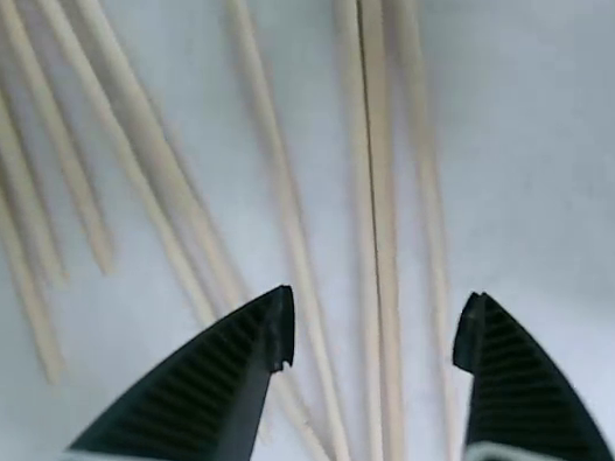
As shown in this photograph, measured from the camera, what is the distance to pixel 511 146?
15.4 centimetres

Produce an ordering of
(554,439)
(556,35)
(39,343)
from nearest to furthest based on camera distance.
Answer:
1. (554,439)
2. (556,35)
3. (39,343)

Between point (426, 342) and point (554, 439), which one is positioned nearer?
point (554, 439)

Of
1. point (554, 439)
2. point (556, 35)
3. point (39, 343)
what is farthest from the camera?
point (39, 343)

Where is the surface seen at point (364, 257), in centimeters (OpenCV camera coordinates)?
(1.8, 0.8, 16.6)

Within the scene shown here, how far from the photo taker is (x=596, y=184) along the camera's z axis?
0.523ft

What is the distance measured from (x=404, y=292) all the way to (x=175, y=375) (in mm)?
92

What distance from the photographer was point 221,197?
0.516ft

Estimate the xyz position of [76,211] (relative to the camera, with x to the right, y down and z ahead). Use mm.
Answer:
(-69, -6, 158)

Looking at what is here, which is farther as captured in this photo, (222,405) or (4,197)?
(4,197)

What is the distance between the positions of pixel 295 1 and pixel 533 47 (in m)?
0.065

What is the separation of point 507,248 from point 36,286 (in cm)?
14.7

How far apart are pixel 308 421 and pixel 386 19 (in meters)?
0.136

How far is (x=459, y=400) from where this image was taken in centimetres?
18.8

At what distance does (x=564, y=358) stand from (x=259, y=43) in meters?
0.144

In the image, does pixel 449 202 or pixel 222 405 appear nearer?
pixel 222 405

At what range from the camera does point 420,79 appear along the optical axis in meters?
0.146

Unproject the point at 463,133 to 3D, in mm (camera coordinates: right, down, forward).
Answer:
(45, -28, 152)

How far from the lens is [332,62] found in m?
0.144

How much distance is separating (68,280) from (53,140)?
1.73 inches

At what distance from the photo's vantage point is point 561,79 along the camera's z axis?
0.485 ft

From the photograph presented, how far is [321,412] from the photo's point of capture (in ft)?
0.620

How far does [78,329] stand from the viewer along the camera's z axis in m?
0.172
